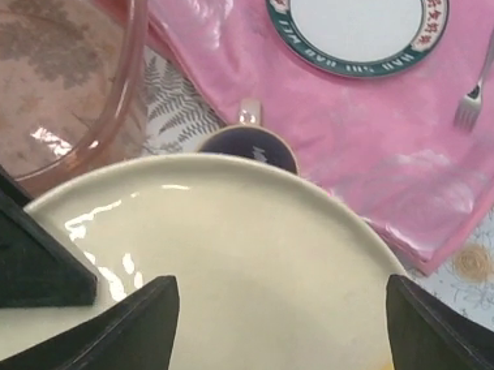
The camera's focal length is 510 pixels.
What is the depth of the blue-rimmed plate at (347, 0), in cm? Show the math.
Real size ~ 19.8 cm
Endpoints: (266, 0), (447, 0)
Apparent size = 447 - 266 = 181 px
Depth = focal length * real size / apparent size = 510 * 19.8 / 181 = 55.8 cm
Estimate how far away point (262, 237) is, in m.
0.208
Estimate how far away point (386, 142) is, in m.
0.525
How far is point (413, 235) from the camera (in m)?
0.474
